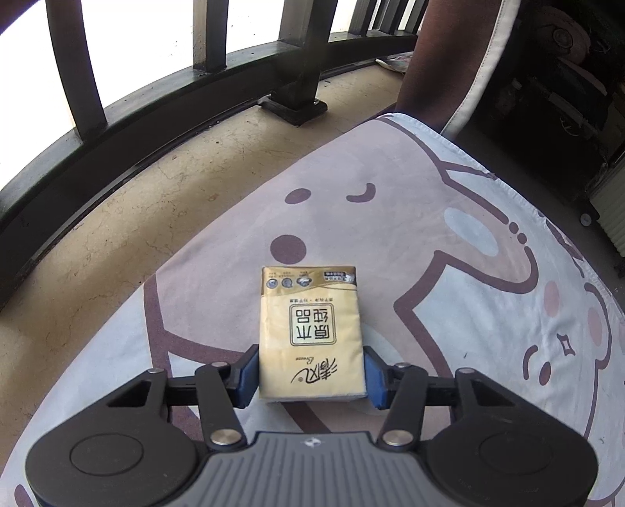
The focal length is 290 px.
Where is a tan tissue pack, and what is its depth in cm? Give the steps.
Location: (311, 340)
Opposite edges: (259, 334), (360, 331)
Size in the image = sqrt((360 - 259)**2 + (334 - 331)**2) = 101 px
Actual size ~ 4.9 cm
Depth = focal length * actual size / size in the image = 290 * 4.9 / 101 = 14.1 cm
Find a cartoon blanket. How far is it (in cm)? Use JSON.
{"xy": [467, 277], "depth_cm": 21.3}
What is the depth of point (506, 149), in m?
0.687
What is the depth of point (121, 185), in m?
0.262
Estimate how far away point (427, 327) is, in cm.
18.6
